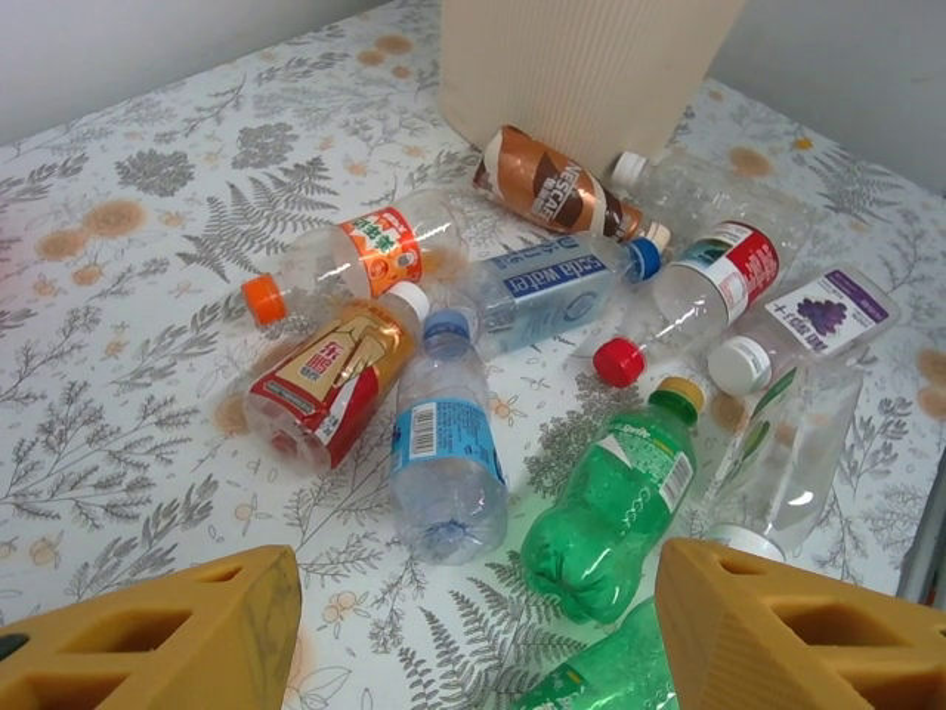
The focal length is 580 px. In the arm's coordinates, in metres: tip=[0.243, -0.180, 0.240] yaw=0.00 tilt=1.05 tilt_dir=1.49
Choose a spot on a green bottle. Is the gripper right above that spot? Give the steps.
Green bottle: at (586, 548)
Where the gripper would land: (417, 696)
Gap right in the image ~ 0.080 m
Gap up in the image ~ 0.061 m
Image right, in the arm's axes = (cos(yaw), sin(yaw)) = (cos(0.00), sin(0.00)) = (1.000, 0.000)
Image up, in the arm's axes = (-sin(yaw), cos(yaw)) = (0.000, 1.000)
Move = gap right * image right + gap up * image up = 0.080 * (1.000, 0.000) + 0.061 * (0.000, 1.000) = (0.080, 0.061) m
New position = tip + move = (0.243, -0.180) + (0.080, 0.061) = (0.323, -0.119) m
Length of the move = sqrt(0.080**2 + 0.061**2) = 0.101 m
Lined up (within 0.02 m)? 0.101 >= 0.02, so no
